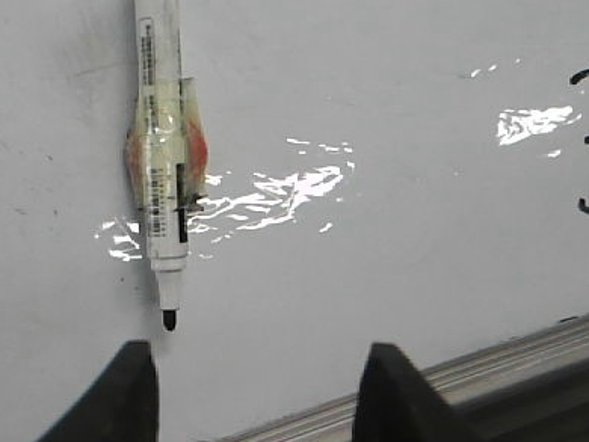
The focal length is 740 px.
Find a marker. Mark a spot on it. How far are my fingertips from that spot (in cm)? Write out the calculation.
Where the fingertips would meet: pixel (256, 395), depth ≈ 11.6 cm
Marker: pixel (165, 142), depth ≈ 25.5 cm
Ahead = object depth − fingertip depth = 25.5 − 11.6 = 13.9 cm
Right of the fingertips ≈ -3.2 cm
Down from the fingertips ≈ -4.7 cm
Total distance = √(ahead² + right² + down²) = √(13.9² + (-3.2)² + (-4.7)²) = 15.0 cm
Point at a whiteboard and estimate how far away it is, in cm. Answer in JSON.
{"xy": [394, 14], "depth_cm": 30.3}
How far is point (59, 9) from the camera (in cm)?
27.2
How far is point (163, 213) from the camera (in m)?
0.26
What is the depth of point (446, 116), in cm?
30.8
